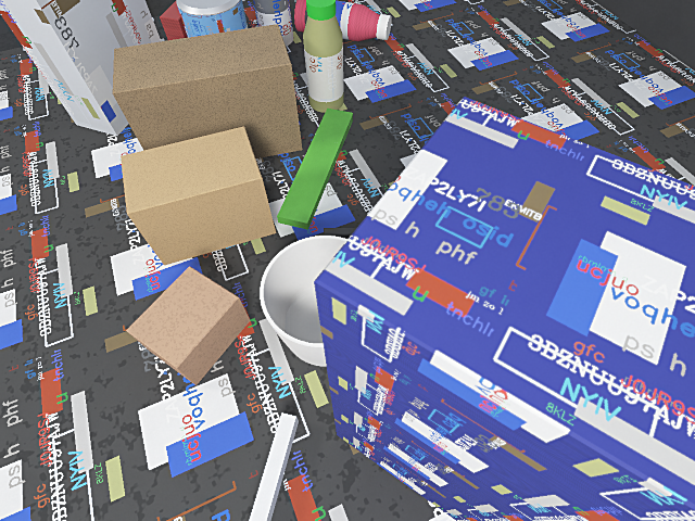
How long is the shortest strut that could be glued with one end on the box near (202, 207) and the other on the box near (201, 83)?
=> 4.0 cm
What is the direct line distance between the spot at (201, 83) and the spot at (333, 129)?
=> 15.6 cm
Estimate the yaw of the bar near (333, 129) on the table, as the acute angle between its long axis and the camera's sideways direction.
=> 74°
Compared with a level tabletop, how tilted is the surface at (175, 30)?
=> 89°
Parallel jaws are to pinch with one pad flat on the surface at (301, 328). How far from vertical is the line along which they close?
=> 0°
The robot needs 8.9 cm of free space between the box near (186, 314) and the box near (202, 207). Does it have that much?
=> No
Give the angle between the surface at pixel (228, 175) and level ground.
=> 0°
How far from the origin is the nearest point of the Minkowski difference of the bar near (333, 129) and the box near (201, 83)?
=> 1.0 cm
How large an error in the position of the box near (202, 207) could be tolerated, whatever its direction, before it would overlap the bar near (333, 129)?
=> 0.5 cm
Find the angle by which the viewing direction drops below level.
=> 58°
